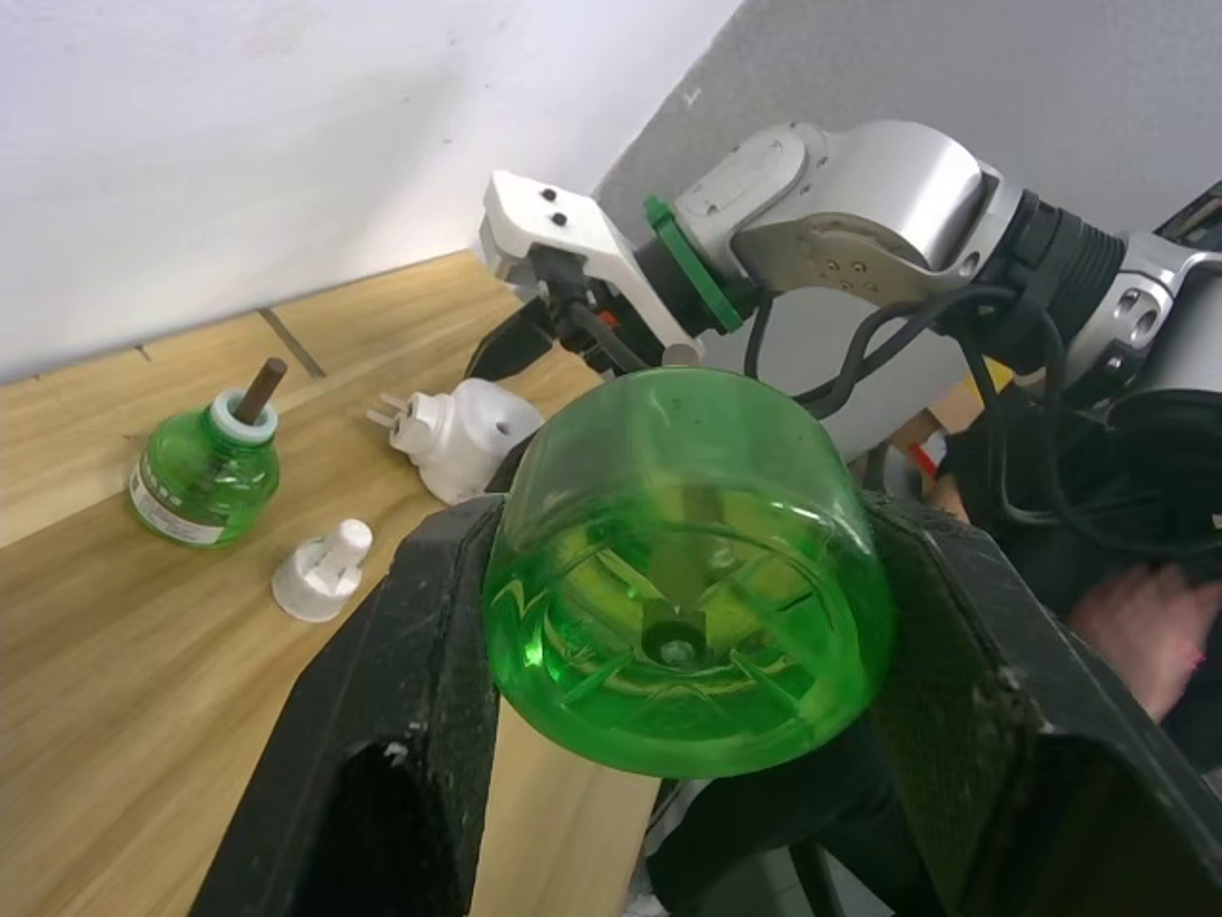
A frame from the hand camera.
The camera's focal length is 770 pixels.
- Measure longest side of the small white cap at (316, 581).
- 0.044m.
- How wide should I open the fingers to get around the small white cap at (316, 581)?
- 0.025m.
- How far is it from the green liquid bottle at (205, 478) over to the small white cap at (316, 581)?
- 0.053m.
